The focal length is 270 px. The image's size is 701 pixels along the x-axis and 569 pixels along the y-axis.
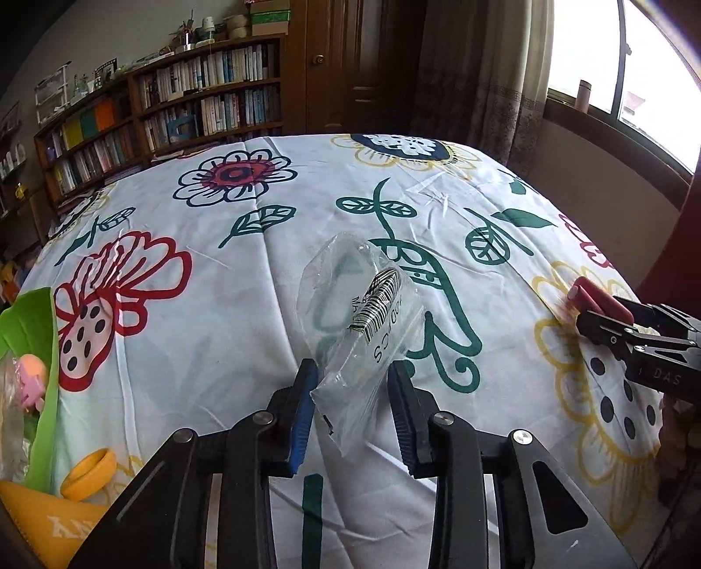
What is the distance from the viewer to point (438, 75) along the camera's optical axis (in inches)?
41.18

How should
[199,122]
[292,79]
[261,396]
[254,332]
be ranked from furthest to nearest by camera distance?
[292,79] > [199,122] > [254,332] > [261,396]

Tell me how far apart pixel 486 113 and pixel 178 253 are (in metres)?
1.417

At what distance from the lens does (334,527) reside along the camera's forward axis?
0.262 ft

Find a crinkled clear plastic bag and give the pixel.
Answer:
(364, 315)

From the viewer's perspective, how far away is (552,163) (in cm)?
84.1

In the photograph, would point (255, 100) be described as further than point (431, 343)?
Yes

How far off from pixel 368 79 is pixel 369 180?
1.573 metres

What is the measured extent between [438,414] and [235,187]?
27.2 cm

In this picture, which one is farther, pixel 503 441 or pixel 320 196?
pixel 320 196

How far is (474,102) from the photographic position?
100.8 centimetres

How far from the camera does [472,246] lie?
0.204 meters

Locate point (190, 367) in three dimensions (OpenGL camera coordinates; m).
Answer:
(-0.085, -0.037, -0.122)

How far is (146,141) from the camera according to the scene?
3.075 ft

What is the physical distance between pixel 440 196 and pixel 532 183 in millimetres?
1154

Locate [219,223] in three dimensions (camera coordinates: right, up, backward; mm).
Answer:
(-111, 61, -202)

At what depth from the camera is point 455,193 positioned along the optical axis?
0.267 meters

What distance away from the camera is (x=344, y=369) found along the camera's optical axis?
97mm
